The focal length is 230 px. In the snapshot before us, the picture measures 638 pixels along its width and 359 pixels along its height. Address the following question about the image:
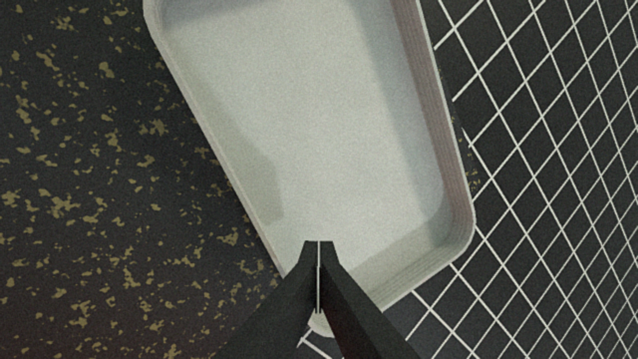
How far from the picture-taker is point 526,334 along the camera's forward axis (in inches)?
9.01

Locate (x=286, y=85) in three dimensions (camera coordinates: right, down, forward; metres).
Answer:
(-0.017, -0.051, 0.124)

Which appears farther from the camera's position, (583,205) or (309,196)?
(583,205)

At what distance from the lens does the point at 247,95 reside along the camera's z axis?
119mm

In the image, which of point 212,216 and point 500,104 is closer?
point 212,216

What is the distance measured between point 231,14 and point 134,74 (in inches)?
2.10

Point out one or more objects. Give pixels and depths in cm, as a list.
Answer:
- tray (327,131): 13.5 cm

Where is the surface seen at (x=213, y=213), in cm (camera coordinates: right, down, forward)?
(-5.6, 1.8, 12.3)

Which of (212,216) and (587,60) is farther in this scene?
(587,60)

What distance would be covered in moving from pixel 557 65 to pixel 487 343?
0.827ft

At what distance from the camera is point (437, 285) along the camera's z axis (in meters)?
0.183

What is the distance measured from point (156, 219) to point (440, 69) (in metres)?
0.194

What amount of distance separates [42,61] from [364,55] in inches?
5.86

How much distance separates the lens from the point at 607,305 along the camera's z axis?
0.897 feet

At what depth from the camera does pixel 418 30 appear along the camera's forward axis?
130mm

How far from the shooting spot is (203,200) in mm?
121

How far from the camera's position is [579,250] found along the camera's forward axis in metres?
0.241

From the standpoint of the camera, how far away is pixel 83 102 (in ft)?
0.332
